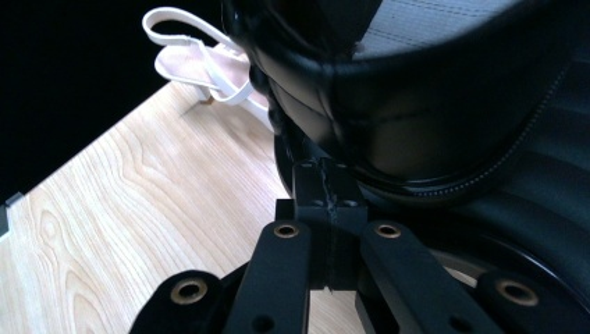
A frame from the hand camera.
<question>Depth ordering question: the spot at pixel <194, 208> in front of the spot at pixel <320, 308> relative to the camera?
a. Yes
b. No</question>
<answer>b</answer>
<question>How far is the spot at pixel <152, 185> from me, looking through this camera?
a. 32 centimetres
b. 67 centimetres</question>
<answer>a</answer>
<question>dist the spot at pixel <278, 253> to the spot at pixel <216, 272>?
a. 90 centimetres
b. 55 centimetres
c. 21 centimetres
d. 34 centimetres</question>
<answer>c</answer>
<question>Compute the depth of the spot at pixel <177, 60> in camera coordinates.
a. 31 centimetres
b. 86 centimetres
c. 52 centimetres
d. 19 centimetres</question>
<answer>a</answer>
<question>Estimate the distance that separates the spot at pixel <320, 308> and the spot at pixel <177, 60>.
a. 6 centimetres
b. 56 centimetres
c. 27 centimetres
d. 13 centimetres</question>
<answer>c</answer>
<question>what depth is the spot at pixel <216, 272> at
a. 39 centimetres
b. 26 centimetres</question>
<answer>b</answer>
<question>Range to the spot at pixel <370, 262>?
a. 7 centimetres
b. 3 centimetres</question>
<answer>a</answer>
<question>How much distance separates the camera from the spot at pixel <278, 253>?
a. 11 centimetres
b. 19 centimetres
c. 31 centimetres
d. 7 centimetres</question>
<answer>d</answer>
